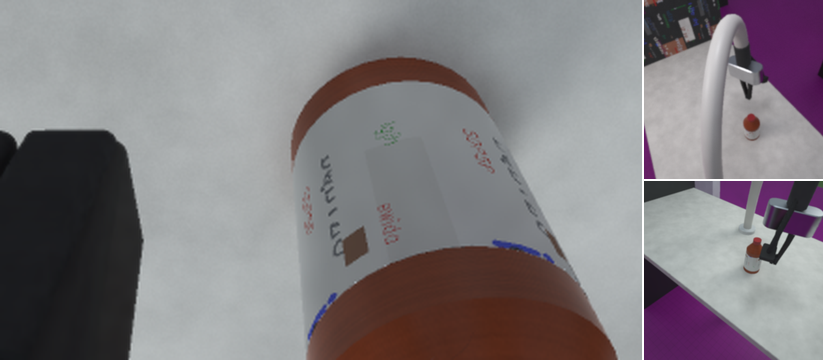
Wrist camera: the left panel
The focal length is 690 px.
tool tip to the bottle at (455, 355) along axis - 0.8 in.
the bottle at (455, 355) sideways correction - Right: 2.3 in.
